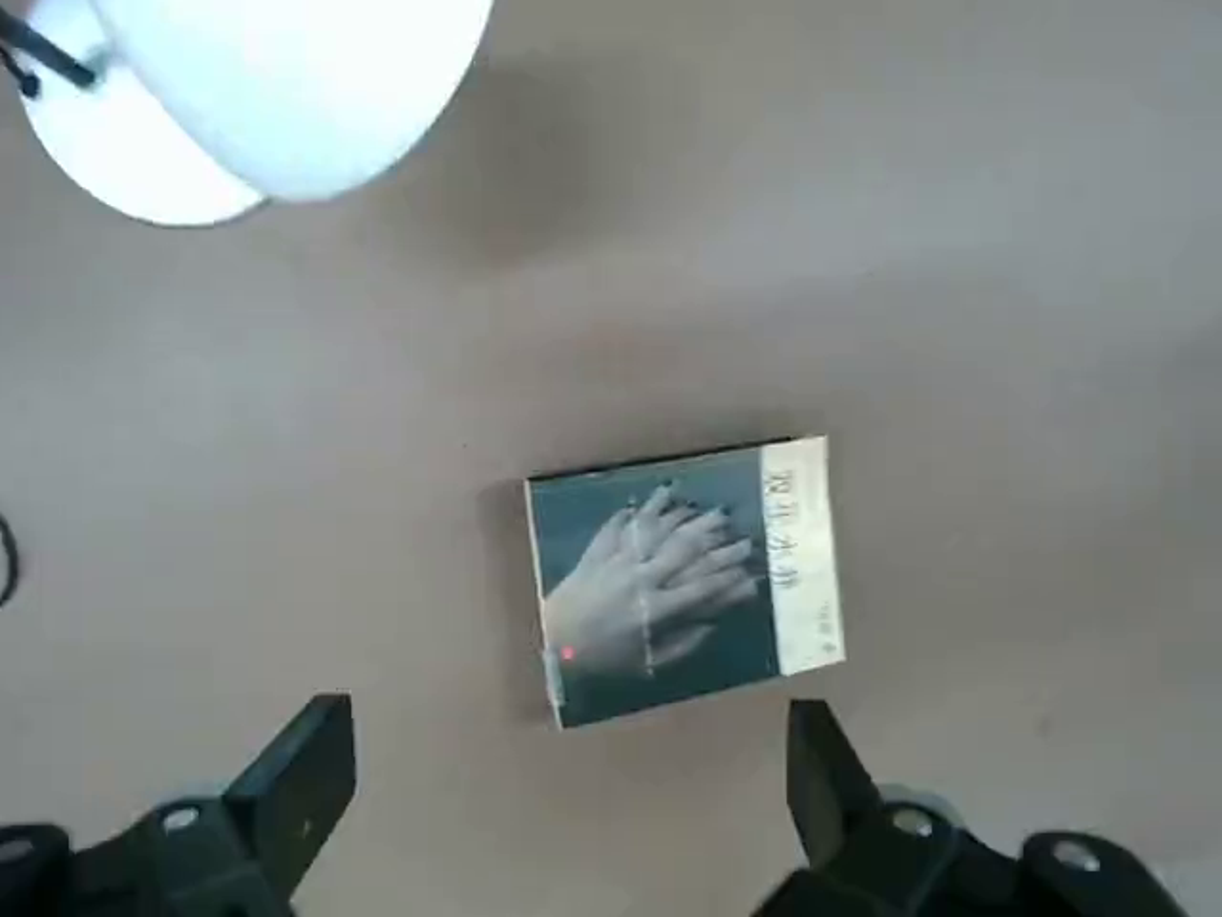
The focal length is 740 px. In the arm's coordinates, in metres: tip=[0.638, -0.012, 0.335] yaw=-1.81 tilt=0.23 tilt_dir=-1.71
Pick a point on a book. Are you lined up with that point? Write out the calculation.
Book: pixel (678, 581)
Going straight down, the gripper lands at: (490, 494)
Error right in the picture: about 0.123 m
Error up in the picture: about -0.060 m
Picture right, in the arm's axes = (cos(yaw), sin(yaw)) = (cos(-1.81), sin(-1.81)) = (-0.237, -0.972)
Picture up, in the arm's axes = (-sin(yaw), cos(yaw)) = (0.972, -0.237)
Move = error right * picture right + error up * picture up = 0.123 * (-0.237, -0.972) + (-0.060) * (0.972, -0.237) = (-0.087, -0.105) m
Target = tip + move = (0.638, -0.012) + (-0.087, -0.105) = (0.551, -0.117) m
Length of the move = sqrt((-0.087)^2 + (-0.105)^2) = 0.136 m
Lined up (within 0.02 m)? 0.136 >= 0.02, so no
